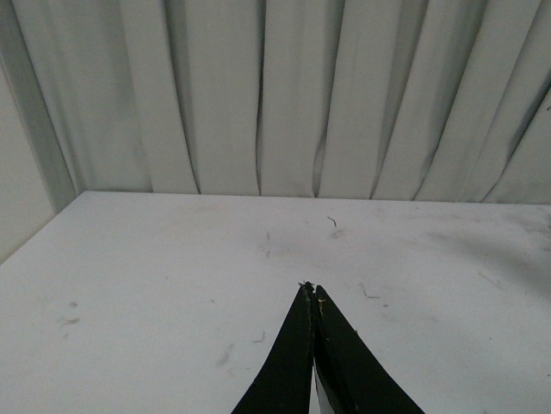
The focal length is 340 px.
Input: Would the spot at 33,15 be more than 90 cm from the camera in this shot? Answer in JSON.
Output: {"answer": false}
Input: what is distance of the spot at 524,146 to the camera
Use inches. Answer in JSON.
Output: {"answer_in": 24.0}
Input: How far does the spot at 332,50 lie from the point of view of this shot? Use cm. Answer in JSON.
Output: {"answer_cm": 52.8}
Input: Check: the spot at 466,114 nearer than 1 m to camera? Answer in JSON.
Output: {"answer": true}
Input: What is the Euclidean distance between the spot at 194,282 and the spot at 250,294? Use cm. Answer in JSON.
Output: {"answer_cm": 8.6}
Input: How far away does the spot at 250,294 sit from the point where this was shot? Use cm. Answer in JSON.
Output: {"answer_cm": 47.4}
